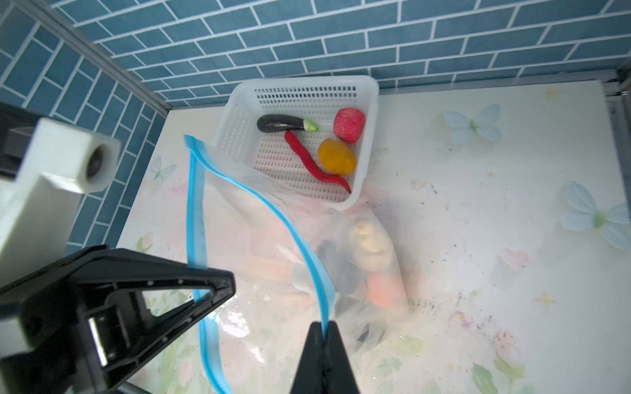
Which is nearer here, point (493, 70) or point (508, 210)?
point (508, 210)

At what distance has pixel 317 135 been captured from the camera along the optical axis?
22.22 inches

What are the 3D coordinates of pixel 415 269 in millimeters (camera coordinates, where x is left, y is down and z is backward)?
(-175, 111, -412)

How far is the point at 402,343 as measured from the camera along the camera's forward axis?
382 millimetres

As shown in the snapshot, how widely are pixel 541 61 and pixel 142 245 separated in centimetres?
101.9

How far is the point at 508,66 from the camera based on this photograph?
0.462 metres

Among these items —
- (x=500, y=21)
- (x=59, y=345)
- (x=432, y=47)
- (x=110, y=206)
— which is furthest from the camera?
(x=110, y=206)

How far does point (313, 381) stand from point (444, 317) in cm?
40.0

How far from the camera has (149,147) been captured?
2.482ft

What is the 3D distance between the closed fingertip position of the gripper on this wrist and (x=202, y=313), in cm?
9.8

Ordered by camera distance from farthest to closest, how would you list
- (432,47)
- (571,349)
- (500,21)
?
(432,47) → (500,21) → (571,349)

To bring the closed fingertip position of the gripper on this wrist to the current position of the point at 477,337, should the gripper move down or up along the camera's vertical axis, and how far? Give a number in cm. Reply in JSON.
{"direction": "down", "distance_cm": 14.8}

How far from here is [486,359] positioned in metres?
0.347

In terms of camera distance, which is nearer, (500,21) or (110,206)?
(500,21)

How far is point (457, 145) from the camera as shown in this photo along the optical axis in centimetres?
46.0

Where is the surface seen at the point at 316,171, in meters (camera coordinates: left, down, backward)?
(0.009, -0.070, -0.504)

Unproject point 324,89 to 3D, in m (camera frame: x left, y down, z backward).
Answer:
(-0.009, -0.240, -0.492)

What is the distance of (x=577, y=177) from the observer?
38.7cm

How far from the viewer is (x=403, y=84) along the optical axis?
1.802 ft

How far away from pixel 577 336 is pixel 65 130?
58.7 cm

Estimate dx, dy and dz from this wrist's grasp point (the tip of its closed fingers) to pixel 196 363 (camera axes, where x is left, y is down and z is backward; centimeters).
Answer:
(26.3, 26.3, -37.6)

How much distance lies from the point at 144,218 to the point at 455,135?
2.734 ft

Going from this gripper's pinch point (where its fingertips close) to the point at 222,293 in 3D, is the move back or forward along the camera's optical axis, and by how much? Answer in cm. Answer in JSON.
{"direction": "forward", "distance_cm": 6.0}

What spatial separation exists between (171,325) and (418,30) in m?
0.562

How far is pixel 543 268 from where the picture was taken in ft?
1.187

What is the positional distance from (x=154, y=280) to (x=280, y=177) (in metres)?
0.443
